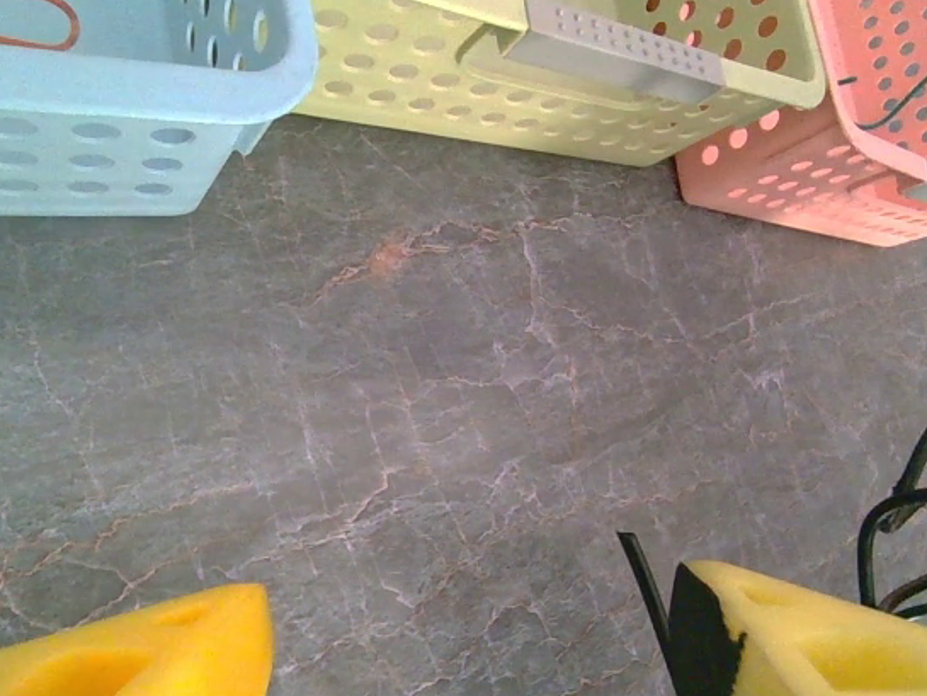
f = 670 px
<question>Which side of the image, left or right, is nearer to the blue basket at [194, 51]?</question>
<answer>left</answer>
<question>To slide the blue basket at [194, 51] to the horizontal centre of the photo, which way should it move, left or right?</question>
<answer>right</answer>
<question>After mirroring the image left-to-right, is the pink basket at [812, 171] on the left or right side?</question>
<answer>left</answer>
